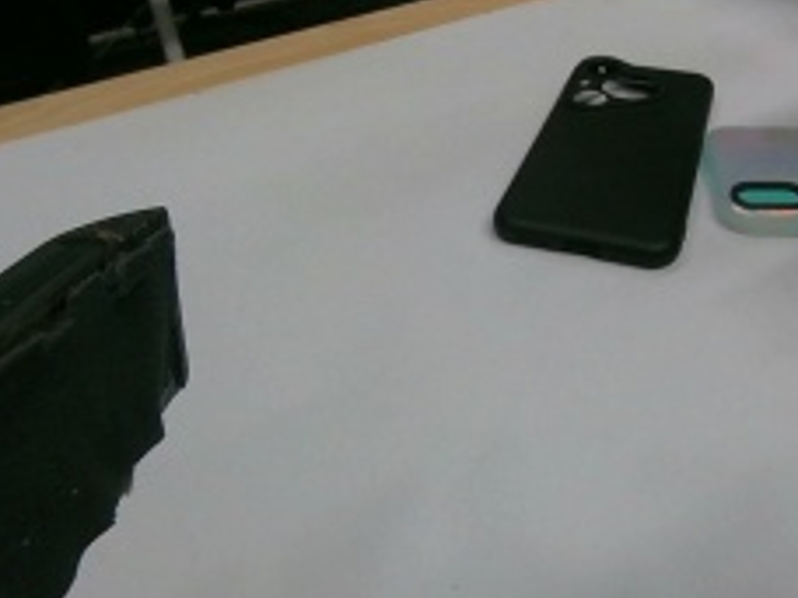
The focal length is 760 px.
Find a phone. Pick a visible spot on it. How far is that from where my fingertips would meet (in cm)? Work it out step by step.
Where the fingertips would meet: pixel (548, 264), depth ≈ 11.4 cm
Phone: pixel (600, 194), depth ≈ 32.4 cm
Ahead = object depth − fingertip depth = 32.4 − 11.4 = 21.0 cm
Right of the fingertips ≈ 4.0 cm
Down from the fingertips ≈ -1.6 cm
Straight-line distance = √(ahead² + right² + down²) = √(21.0² + 4.0² + (-1.6)²) = 21.4 cm
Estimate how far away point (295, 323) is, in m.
0.282
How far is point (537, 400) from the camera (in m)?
0.249
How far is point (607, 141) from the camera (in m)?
0.359
